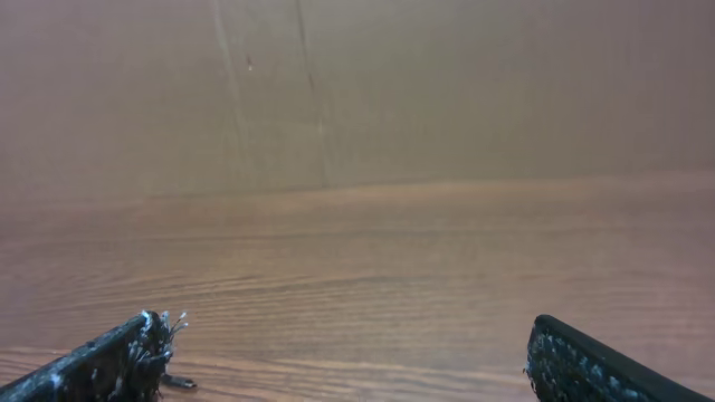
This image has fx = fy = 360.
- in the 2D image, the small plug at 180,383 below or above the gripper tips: below
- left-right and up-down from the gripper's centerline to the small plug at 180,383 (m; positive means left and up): (0.151, -0.203)
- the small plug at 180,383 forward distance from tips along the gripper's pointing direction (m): 0.144
